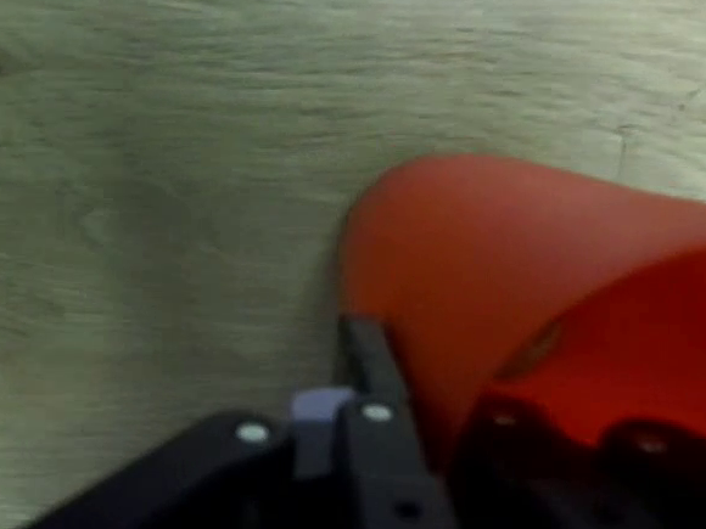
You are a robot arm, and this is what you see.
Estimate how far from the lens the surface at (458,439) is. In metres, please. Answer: 0.131 metres
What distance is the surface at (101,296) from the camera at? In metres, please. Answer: 0.283 metres
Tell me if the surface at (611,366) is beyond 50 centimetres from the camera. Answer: no
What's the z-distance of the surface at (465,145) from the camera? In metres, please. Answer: 0.280 metres
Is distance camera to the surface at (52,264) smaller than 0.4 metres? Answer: yes
